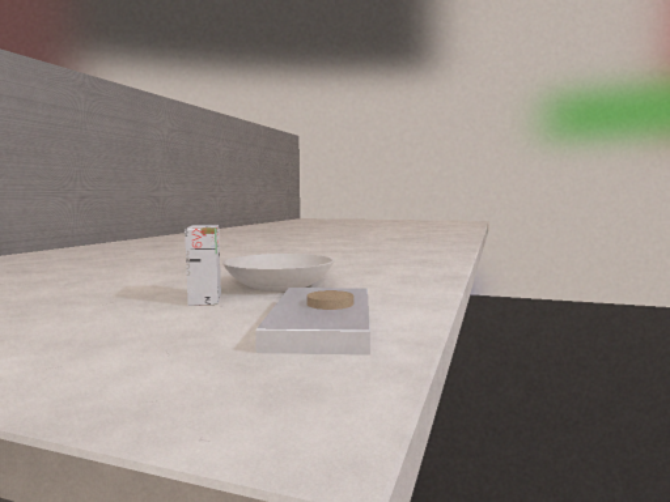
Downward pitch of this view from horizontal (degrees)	7
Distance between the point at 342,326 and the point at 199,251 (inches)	6.7
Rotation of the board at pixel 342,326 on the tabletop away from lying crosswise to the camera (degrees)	87
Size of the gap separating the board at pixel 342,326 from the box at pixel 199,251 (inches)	2.4
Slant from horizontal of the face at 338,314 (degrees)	2
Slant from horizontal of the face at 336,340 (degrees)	90
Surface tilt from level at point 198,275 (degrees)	90
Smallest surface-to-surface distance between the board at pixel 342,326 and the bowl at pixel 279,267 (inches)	1.1
